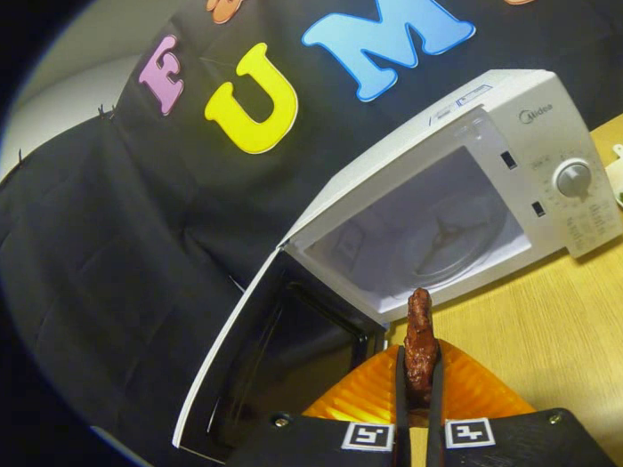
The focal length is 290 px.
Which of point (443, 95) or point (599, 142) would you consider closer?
point (599, 142)

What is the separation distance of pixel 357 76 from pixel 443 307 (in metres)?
0.623

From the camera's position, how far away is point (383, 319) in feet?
1.402

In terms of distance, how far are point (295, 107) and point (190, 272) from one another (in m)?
0.736

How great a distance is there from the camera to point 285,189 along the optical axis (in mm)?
869

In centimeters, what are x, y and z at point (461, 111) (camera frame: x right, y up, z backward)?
(13.1, 13.5, -22.5)

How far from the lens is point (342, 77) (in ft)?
2.084

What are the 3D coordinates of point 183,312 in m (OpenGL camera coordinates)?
(-0.481, -0.305, -0.937)

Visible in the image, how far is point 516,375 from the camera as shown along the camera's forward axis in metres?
0.209

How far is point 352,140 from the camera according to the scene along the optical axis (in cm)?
71.6

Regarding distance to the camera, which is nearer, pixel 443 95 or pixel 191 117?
pixel 443 95

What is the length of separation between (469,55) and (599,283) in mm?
621

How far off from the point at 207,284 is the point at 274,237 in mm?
346

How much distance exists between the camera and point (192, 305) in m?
0.970

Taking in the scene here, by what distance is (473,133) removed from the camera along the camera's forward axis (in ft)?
0.725

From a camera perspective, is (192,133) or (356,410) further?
(192,133)

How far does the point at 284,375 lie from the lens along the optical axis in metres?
0.269

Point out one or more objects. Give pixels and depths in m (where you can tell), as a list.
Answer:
- orange ribbed plate [473,391]: 0.075 m
- glass turntable [454,242]
- open white microwave [464,184]
